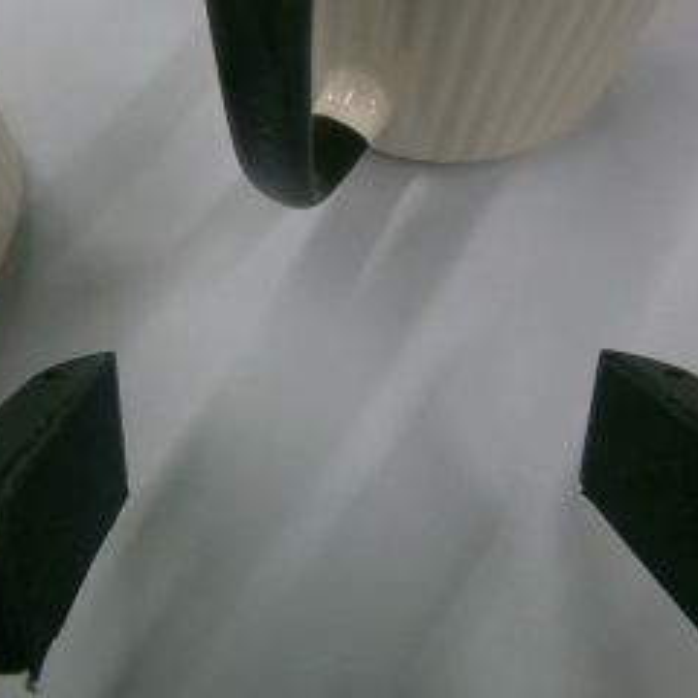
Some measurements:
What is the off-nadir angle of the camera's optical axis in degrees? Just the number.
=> 21
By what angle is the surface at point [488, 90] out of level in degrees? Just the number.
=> 89
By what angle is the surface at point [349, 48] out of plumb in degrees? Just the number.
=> 6
